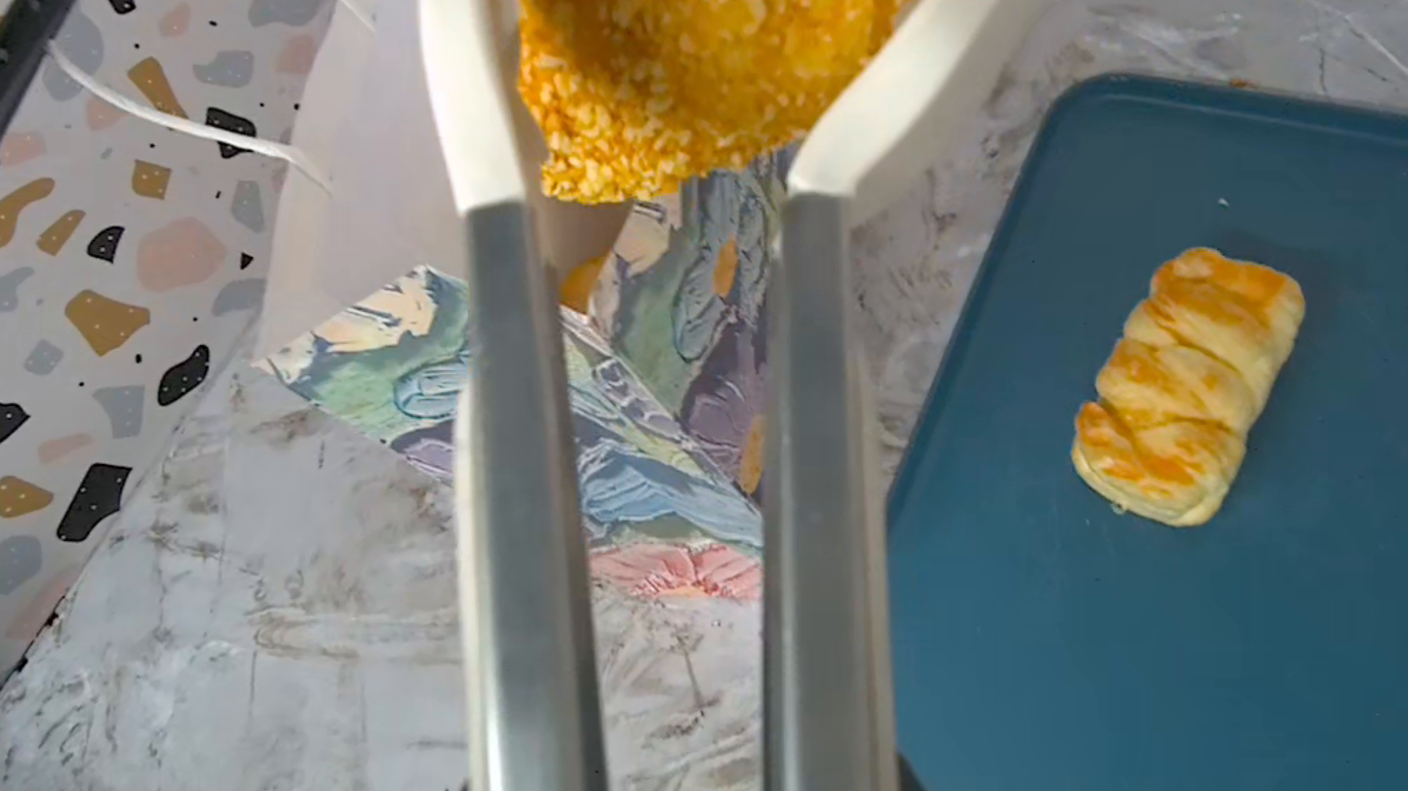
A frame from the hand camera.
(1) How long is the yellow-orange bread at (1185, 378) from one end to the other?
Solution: It comes to about 11.0 centimeters.
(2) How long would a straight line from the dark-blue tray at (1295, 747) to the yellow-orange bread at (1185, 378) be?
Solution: Somewhere around 13.1 centimeters.
